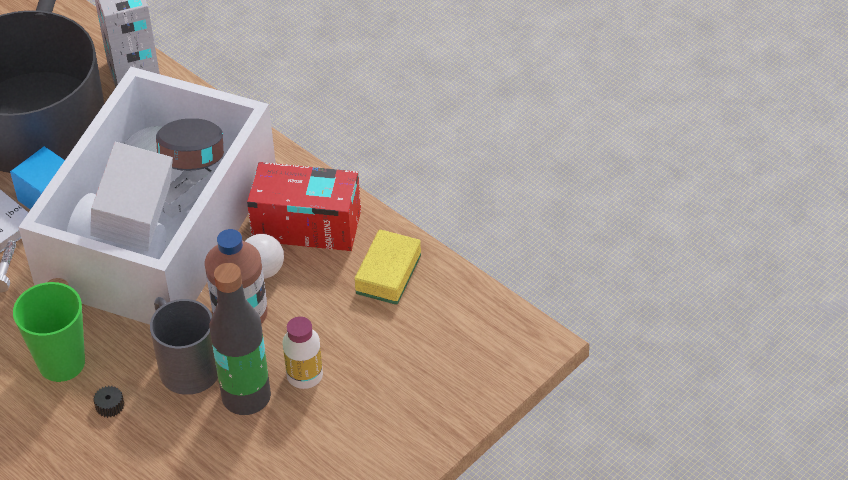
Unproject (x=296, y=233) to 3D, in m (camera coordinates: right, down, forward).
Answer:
(-0.163, -0.008, 2.539)

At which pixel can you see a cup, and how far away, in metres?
[52, 329], 2.436 metres

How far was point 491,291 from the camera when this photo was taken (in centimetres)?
250.1

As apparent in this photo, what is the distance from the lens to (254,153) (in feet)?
8.39

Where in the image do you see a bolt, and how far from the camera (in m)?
(5, 266), 2.522 m

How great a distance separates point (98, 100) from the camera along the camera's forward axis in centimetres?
266.2

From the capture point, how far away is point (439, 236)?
3493 millimetres

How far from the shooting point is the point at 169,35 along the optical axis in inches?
151.45

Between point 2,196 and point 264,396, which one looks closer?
point 264,396

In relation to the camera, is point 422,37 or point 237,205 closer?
point 237,205

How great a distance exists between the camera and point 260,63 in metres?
3.79

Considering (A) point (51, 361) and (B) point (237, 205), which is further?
(B) point (237, 205)

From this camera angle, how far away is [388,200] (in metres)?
3.55

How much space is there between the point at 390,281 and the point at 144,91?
0.43 metres

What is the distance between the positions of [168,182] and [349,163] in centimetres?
115.1

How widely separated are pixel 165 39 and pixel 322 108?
14.44 inches

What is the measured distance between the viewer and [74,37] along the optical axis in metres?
2.70

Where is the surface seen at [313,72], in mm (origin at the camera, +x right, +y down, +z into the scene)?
(-210, -319, 3770)

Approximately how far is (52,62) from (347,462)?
788 mm
